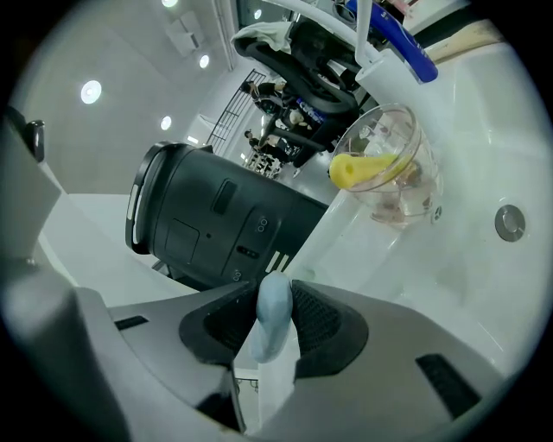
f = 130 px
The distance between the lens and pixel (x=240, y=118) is 184 inches.
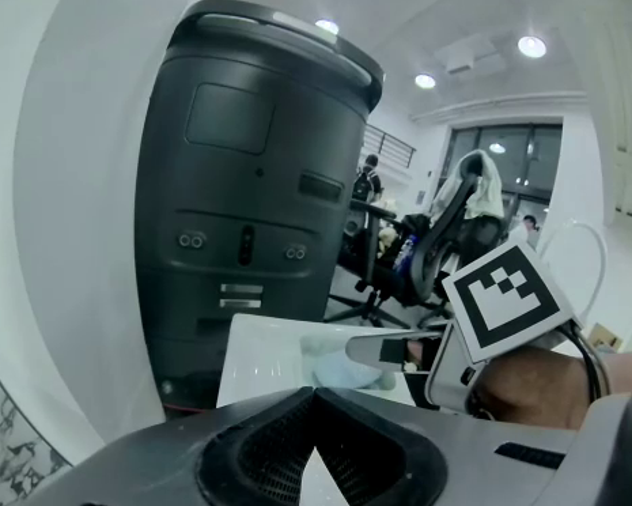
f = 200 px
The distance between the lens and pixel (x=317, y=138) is 17 inches.
